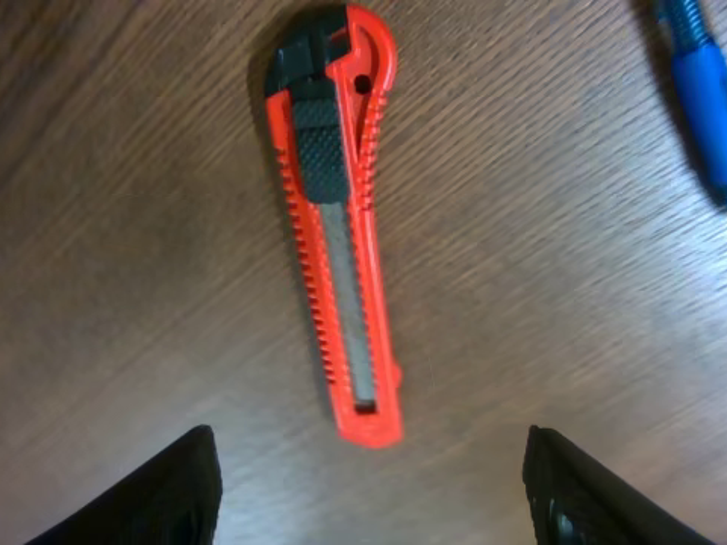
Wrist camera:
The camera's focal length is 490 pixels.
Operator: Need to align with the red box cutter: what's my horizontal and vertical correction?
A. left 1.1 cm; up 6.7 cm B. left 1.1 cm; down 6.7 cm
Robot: A. left 1.1 cm; up 6.7 cm
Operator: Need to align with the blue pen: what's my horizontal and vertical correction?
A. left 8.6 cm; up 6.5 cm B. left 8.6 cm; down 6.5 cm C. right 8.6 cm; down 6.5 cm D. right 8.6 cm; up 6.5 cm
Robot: D. right 8.6 cm; up 6.5 cm
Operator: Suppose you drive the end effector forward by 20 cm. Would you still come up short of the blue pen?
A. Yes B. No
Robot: B. No
